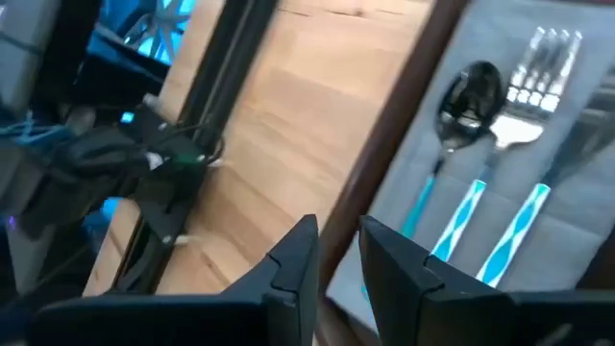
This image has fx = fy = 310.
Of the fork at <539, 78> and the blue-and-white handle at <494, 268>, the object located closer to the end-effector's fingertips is the blue-and-white handle.
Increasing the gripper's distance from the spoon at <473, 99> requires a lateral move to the left.
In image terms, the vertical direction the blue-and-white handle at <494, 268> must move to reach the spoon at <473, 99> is up.
